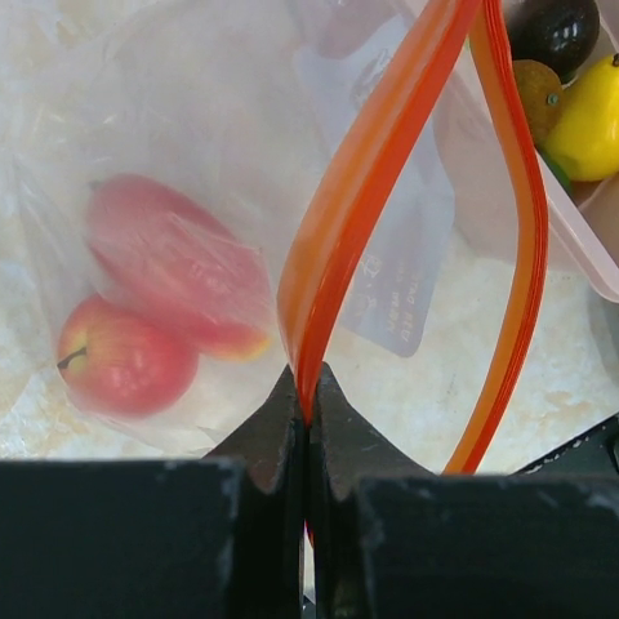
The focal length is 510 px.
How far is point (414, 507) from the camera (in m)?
0.033
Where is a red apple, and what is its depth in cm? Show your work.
Location: (124, 366)
Edges: (61, 336), (181, 396)
Apparent size = √((181 - 61)² + (396 - 336)²) = 134 px
Actual size ≈ 7.7 cm
Distance = focal length × actual size / apparent size = 510 × 7.7 / 134 = 29.3 cm
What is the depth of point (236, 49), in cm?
34.7
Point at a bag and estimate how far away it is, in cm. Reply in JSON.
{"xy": [178, 145], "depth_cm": 34.2}
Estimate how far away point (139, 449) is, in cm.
35.1
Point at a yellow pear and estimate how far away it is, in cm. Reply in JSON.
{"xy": [593, 141], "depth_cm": 35.3}
